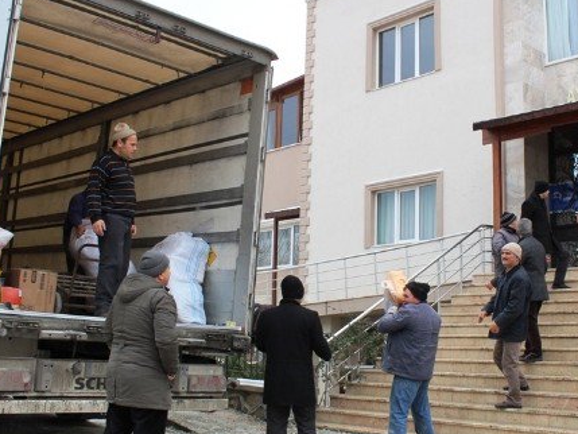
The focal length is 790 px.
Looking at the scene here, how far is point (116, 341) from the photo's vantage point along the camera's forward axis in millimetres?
5452

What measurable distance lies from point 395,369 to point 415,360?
20 cm

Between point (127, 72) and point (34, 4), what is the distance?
1886 mm

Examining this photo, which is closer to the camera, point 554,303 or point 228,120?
point 228,120

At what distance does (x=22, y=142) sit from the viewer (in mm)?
11477

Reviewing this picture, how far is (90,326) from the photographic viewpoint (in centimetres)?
641

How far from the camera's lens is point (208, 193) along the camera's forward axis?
26.8ft

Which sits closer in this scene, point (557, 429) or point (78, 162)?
point (557, 429)

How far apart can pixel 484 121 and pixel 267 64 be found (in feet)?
18.8

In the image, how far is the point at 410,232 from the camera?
572 inches

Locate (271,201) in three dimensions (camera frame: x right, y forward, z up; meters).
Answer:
(-0.40, 18.40, 0.36)

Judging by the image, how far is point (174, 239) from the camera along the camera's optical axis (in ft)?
26.4

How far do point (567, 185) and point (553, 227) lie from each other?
0.74 metres

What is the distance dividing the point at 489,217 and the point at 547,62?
2880 millimetres

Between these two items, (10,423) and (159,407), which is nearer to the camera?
(159,407)

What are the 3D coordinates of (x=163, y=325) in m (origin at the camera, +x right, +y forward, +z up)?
(-0.83, 5.32, -0.72)

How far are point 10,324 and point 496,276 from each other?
19.3 ft

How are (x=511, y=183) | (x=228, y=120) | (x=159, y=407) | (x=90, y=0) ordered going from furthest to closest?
(x=511, y=183), (x=228, y=120), (x=90, y=0), (x=159, y=407)

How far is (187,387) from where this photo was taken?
6.80 metres

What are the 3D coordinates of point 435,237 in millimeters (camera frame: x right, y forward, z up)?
(2620, 13923, -372)

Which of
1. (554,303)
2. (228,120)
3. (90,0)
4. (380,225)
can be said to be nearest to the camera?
(90,0)

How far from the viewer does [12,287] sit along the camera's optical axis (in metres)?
7.22

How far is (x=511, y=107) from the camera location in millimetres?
13049
